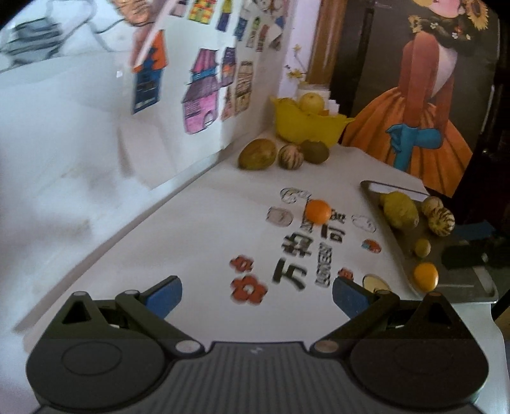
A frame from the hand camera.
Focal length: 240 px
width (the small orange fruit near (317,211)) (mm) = 34
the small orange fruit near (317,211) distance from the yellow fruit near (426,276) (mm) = 154
